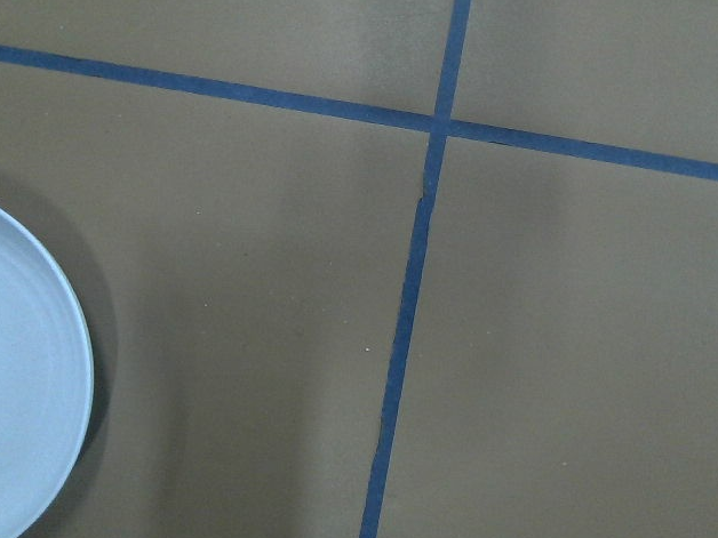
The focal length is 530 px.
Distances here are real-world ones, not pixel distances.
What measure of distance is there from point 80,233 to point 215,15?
0.15 meters

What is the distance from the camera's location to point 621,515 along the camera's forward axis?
320mm

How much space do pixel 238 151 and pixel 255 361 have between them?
0.13m

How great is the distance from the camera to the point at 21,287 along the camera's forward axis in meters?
0.32

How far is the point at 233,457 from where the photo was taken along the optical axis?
32.2cm

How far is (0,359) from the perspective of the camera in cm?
31.9

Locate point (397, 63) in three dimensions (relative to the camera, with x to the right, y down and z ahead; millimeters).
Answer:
(23, -124, 317)

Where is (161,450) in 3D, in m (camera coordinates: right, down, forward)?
(-0.120, 0.111, 0.323)

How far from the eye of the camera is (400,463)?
12.65 inches

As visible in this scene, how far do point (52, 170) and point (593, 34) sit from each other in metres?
0.34

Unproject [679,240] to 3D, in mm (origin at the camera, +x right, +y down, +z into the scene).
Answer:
(193, -17, 317)

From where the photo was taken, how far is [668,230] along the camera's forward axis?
1.040ft

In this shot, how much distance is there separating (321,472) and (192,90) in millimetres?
244

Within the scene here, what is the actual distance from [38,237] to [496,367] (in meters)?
0.29

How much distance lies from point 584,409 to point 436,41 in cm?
23.9

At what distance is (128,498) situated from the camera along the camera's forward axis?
32.4 cm

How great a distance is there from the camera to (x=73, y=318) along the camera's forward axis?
0.31 m

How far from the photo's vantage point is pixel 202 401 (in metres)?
0.32
